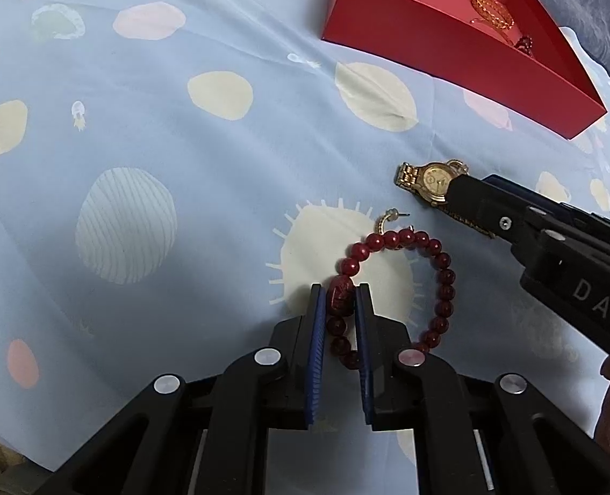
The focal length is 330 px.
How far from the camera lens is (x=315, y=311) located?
10.8 cm

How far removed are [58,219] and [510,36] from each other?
418mm

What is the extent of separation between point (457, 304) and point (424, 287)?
0.02m

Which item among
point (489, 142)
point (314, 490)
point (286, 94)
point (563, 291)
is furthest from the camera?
point (489, 142)

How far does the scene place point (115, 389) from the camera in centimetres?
10.0

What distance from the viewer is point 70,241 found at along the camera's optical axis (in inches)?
4.34

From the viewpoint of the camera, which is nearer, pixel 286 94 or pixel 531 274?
pixel 531 274

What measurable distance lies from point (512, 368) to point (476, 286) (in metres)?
0.05

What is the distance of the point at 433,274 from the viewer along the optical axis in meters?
0.14

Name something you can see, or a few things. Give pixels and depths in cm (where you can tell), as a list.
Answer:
- gold watch [430, 179]: 15.2 cm
- dark red bead bracelet [445, 292]

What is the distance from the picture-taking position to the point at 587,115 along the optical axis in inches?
7.14

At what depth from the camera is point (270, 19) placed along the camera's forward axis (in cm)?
17.1

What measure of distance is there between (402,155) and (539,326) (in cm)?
12.5

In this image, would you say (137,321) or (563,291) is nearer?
(563,291)

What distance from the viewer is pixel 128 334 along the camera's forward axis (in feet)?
0.35

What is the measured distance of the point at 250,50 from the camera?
15.9 cm

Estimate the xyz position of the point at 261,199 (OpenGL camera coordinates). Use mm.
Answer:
(-18, 20, -136)

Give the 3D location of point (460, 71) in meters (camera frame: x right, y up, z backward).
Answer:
(0.102, 0.116, -0.179)
